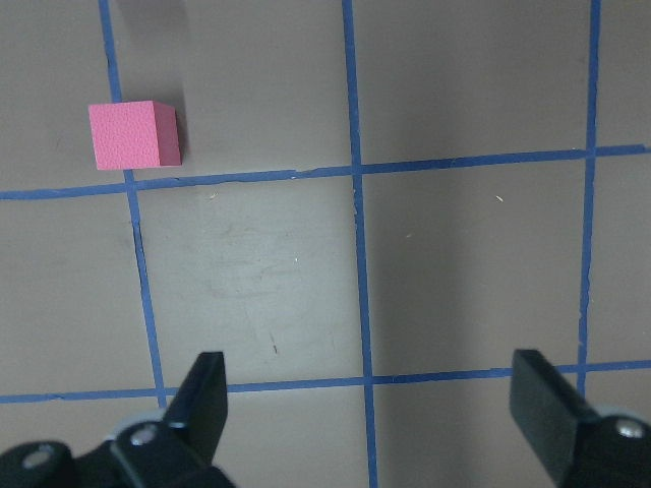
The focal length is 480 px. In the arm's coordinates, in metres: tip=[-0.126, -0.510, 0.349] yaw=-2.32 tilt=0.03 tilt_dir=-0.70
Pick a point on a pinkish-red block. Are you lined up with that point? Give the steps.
Pinkish-red block: at (134, 132)
Where the gripper would land: (352, 220)
Error right in the picture ≈ -0.200 m
Error up in the picture ≈ 0.092 m
Picture right, in the arm's axes = (cos(yaw), sin(yaw)) = (cos(-2.32), sin(-2.32)) = (-0.681, -0.732)
Picture up, in the arm's axes = (-sin(yaw), cos(yaw)) = (0.732, -0.681)
Move = error right × picture right + error up × picture up = -0.200 × (-0.681, -0.732) + 0.092 × (0.732, -0.681) = (0.204, 0.084) m
Target = tip + move = (-0.126, -0.510) + (0.204, 0.084) = (0.078, -0.426) m
Length of the move = √(0.204² + 0.084²) = 0.221 m
Lined up (within 0.02 m)? 0.221 ≥ 0.02, so no
